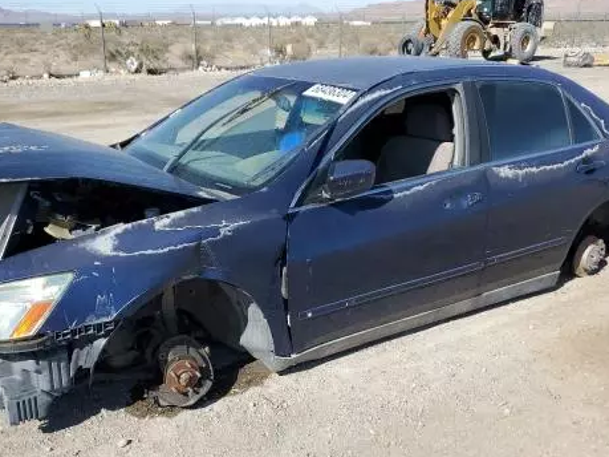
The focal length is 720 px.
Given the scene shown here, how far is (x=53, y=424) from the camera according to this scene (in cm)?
338

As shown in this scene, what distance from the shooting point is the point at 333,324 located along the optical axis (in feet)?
12.1

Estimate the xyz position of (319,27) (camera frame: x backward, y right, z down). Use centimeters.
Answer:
(-5454, 107, -1507)

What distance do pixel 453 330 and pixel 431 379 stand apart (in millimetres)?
627

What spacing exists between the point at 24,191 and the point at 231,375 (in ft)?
4.65

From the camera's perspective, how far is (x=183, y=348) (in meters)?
3.42

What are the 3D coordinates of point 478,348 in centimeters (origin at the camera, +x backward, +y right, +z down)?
(-423, 100, 69)

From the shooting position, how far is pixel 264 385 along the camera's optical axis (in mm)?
3758

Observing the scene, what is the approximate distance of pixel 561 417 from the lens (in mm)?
3593

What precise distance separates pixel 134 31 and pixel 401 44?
28.1 m

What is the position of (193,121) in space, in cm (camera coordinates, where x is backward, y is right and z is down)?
(-441, -68, -66)

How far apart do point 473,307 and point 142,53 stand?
1113 inches

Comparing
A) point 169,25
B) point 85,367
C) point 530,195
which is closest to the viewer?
point 85,367

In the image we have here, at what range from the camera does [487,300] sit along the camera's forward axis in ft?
14.5

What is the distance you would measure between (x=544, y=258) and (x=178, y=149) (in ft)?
7.76

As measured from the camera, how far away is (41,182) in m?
3.43

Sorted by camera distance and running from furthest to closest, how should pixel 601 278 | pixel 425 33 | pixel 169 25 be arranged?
1. pixel 169 25
2. pixel 425 33
3. pixel 601 278

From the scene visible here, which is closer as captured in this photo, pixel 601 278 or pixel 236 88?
pixel 236 88

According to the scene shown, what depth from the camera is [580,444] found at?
11.1 feet

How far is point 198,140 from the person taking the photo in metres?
4.18

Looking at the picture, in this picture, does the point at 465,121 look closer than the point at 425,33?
Yes

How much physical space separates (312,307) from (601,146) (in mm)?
2415

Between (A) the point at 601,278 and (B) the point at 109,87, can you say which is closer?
(A) the point at 601,278
